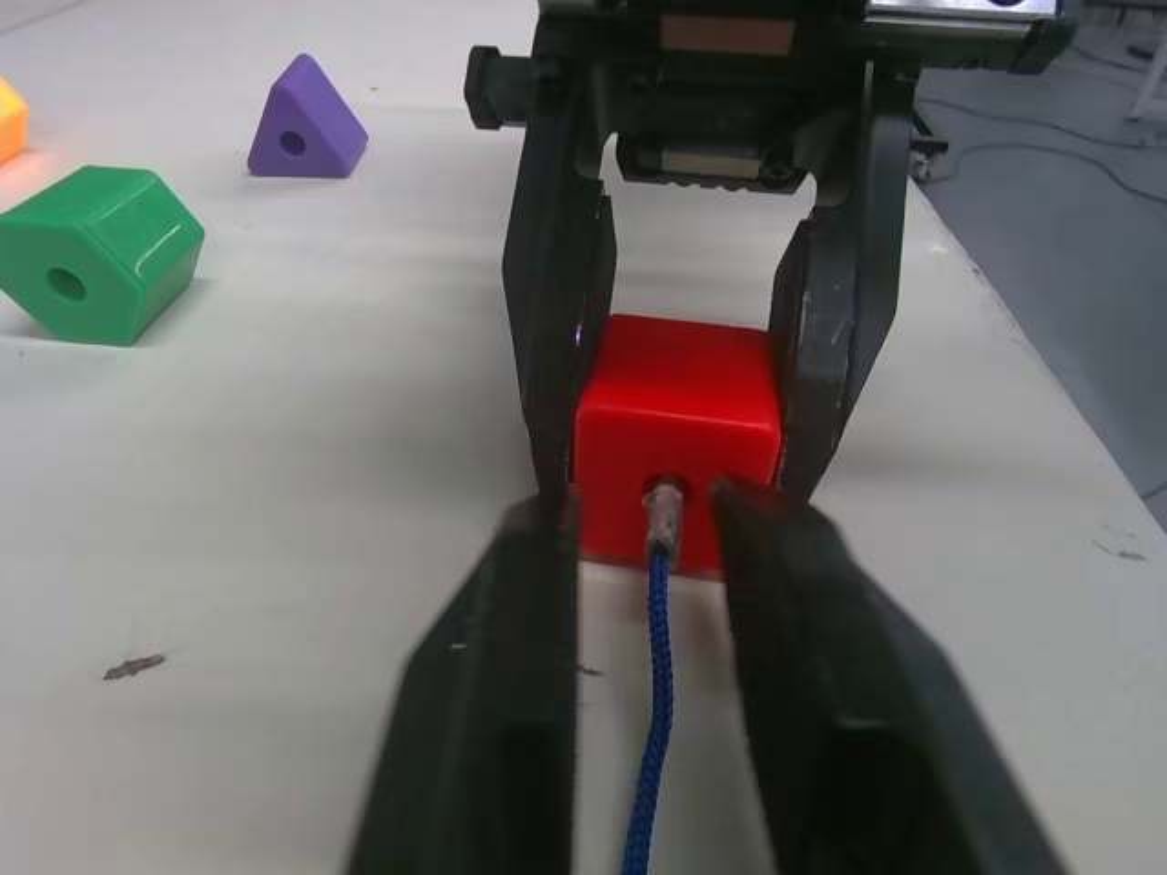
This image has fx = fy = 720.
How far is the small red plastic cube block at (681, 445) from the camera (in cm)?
10.3
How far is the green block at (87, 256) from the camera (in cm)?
15.5
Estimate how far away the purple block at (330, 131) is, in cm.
23.3
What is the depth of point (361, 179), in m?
0.225
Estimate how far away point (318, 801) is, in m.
0.089
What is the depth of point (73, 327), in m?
0.154
